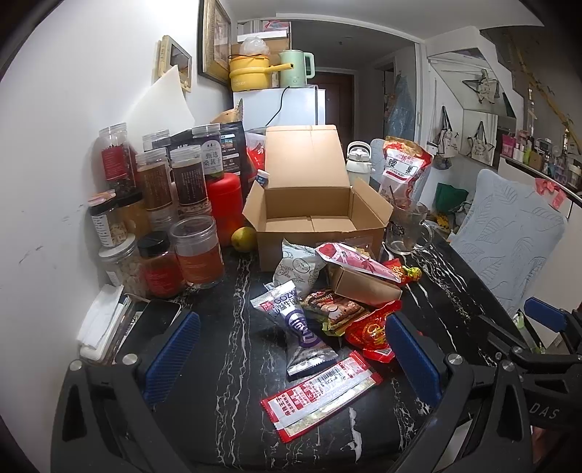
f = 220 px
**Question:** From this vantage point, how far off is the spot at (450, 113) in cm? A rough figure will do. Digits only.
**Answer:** 153

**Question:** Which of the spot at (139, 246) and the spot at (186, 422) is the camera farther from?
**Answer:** spot at (139, 246)

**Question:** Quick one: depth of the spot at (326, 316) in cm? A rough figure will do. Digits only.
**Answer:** 28

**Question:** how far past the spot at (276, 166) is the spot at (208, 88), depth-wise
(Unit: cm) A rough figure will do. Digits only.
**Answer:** 22

